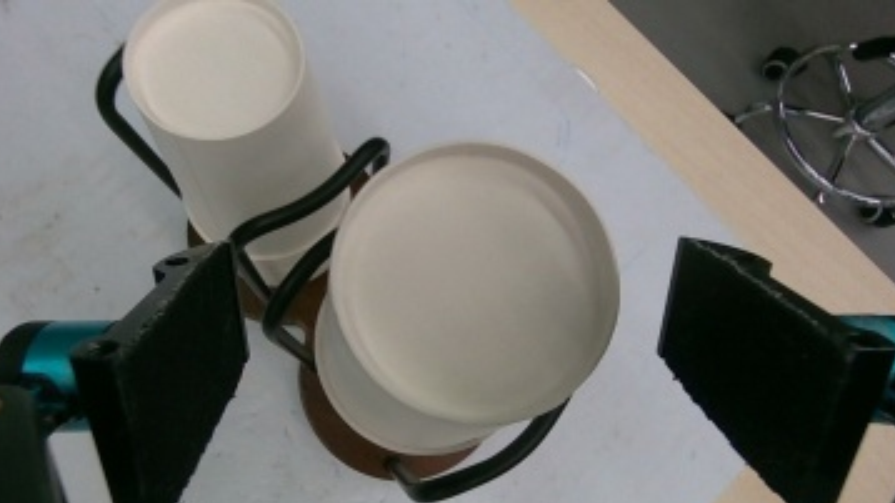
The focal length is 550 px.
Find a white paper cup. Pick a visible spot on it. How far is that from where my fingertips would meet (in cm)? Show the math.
Where the fingertips would meet: pixel (452, 331), depth ≈ 11.2 cm
White paper cup: pixel (466, 321), depth ≈ 11.3 cm
Forward = object depth - fingertip depth = 11.3 - 11.2 = 0.1 cm
Right of the fingertips ≈ 0.3 cm
Down from the fingertips ≈ -0.2 cm
Straight-line distance = √(forward² + right² + down²) = √(0.1² + 0.3² + (-0.2)²) = 0.4 cm
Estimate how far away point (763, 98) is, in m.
1.174
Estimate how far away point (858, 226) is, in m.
1.121
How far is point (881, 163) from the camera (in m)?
1.128
